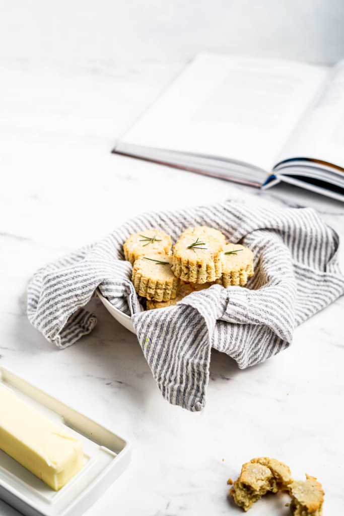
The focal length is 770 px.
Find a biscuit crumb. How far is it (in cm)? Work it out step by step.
Location: (259, 480)
Edges: (232, 497), (285, 465)
Span in pixels = sqrt((285 - 232)**2 + (497 - 465)**2) = 62 px
Actual span ~ 4.8 cm
Distance = focal length * actual span / span in pixels = 770 * 4.8 / 62 = 59.6 cm
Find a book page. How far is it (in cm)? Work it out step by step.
Location: (230, 108)
Edges: (121, 140), (319, 87)
Span in pixels = sqrt((319 - 121)**2 + (140 - 87)**2) = 205 px
Actual span ~ 27.4 cm
Distance = focal length * actual span / span in pixels = 770 * 27.4 / 205 = 102.9 cm
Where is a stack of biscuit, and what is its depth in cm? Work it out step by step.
Location: (184, 264)
Edges: (133, 267), (252, 259)
Span in pixels = sqrt((252 - 133)**2 + (267 - 259)**2) = 119 px
Actual span ~ 10.3 cm
Distance = focal length * actual span / span in pixels = 770 * 10.3 / 119 = 66.6 cm
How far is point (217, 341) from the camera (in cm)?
63.1
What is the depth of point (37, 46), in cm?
125.0
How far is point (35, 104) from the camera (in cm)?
110.9
